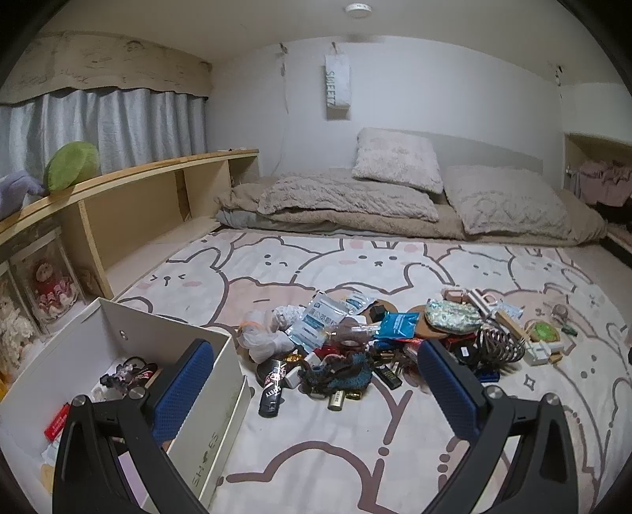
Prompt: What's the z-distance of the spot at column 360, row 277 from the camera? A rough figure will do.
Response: 23in

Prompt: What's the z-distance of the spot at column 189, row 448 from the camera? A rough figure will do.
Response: 6in

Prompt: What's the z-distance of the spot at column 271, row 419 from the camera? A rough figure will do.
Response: 10in

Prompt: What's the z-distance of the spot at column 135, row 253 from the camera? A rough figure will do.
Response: 27in

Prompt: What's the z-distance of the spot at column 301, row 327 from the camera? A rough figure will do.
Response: 16in

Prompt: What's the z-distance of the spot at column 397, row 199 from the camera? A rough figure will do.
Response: 33in

